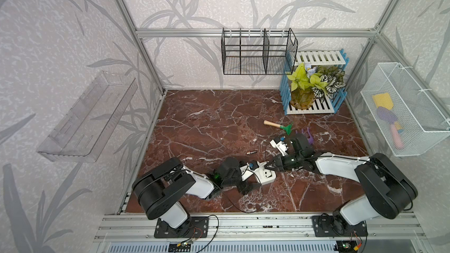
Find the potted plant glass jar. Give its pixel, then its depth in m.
(311, 84), 0.917 m
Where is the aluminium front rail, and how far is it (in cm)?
(223, 227), 76.6 cm
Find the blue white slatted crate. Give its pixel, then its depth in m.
(330, 104), 1.134 m
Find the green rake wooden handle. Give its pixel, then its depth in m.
(287, 128), 1.045 m
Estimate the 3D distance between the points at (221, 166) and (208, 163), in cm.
24.8
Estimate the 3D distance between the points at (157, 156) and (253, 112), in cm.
54.5
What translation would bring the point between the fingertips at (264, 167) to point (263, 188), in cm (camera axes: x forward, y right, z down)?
-0.3, -0.7, 9.3
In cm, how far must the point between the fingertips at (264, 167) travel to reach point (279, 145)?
11.7
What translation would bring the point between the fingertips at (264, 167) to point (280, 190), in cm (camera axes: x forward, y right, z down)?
-0.7, 6.7, 9.8
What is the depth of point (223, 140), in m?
1.00
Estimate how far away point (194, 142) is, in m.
0.99
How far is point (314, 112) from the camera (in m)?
1.11
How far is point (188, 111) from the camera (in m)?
1.13
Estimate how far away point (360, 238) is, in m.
0.72
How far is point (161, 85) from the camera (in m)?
1.23
